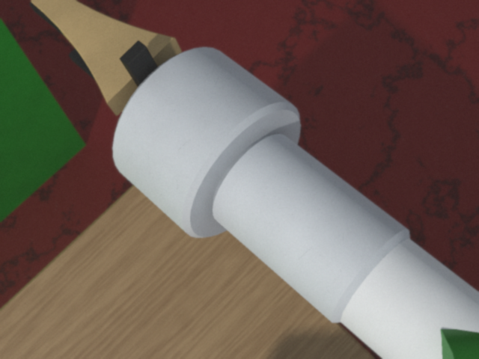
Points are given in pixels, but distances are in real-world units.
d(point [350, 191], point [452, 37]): 47 inches
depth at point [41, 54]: 53 inches
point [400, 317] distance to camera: 10 inches
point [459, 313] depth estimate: 10 inches
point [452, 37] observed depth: 54 inches
